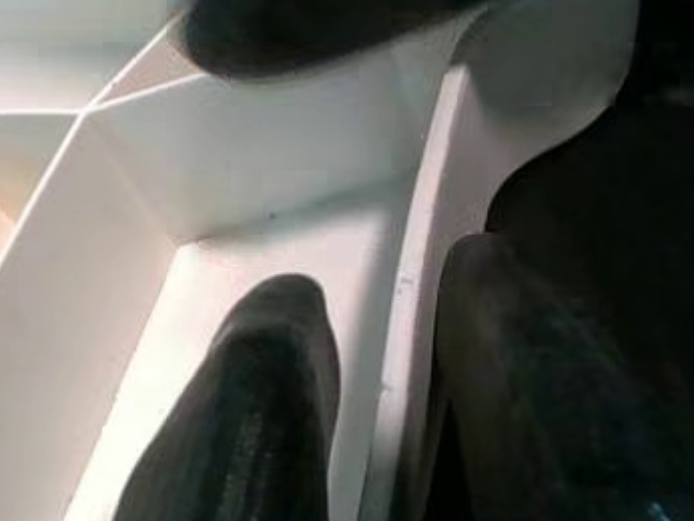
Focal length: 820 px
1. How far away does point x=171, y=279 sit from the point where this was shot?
approximately 0.155 m
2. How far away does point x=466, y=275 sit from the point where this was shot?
approximately 0.087 m
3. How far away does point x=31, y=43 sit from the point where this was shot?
approximately 0.223 m
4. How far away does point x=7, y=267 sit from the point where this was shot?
approximately 0.116 m
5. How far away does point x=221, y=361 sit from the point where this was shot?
approximately 0.075 m
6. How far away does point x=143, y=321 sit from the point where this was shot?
approximately 0.149 m
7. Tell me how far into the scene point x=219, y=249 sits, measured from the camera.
approximately 0.155 m
